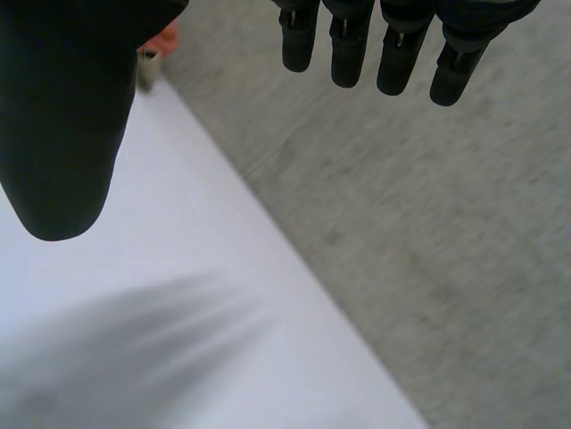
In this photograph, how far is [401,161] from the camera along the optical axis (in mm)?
598

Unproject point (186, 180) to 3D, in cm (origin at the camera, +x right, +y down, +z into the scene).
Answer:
(-13.6, -4.4, 49.5)

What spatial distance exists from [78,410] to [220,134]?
0.607 metres

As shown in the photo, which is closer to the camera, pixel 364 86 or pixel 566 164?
pixel 566 164

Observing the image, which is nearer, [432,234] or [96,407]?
[96,407]

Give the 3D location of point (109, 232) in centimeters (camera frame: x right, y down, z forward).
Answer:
(-14.9, 1.8, 30.2)

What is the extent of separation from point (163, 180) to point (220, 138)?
0.314 m

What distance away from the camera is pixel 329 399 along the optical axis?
1.280 feet

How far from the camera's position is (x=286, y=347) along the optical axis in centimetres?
39.7

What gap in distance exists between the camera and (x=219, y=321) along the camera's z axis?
334 millimetres

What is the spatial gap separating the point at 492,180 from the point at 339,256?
27.6cm

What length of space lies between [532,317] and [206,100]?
2.312 ft

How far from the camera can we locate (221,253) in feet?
1.404

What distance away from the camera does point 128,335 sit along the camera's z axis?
247mm

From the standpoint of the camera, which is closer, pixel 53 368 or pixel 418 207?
pixel 53 368

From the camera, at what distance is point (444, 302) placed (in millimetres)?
568

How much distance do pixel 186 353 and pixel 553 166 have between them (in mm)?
565

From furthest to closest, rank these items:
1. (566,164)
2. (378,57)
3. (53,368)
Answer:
(378,57) → (566,164) → (53,368)

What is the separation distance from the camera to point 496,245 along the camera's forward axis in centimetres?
54.3

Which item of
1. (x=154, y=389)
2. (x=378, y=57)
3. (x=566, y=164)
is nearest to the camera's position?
(x=154, y=389)

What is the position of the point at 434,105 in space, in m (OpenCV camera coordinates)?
(0.252, -0.175, 0.581)

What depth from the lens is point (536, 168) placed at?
0.525 metres

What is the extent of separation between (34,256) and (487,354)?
0.608 metres
